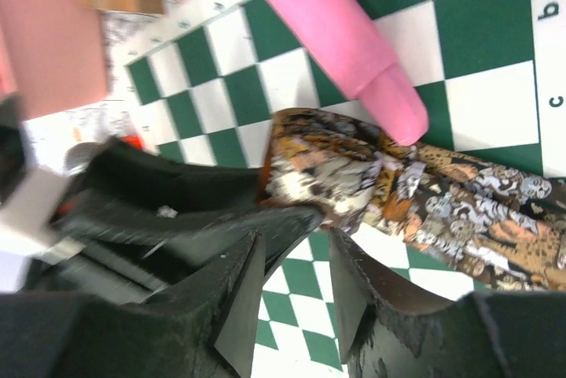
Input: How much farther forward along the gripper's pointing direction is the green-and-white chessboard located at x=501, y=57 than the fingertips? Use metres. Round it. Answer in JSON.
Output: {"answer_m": 0.06}
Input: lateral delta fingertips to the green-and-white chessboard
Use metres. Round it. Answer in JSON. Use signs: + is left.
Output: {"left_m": -0.09}
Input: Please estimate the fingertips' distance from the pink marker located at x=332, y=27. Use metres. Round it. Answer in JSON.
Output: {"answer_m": 0.10}
